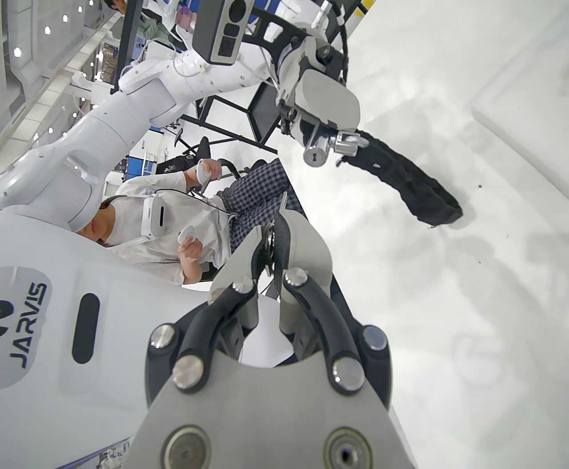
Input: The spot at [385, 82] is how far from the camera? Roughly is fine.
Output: around 0.41 meters
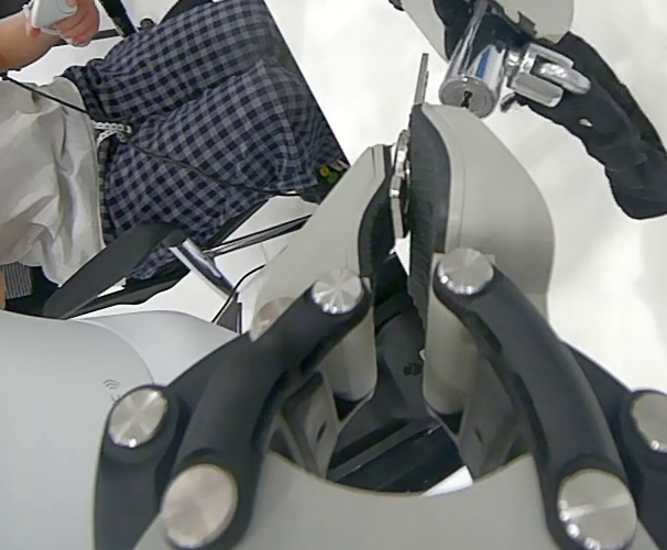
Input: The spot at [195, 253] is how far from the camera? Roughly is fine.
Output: around 0.88 meters
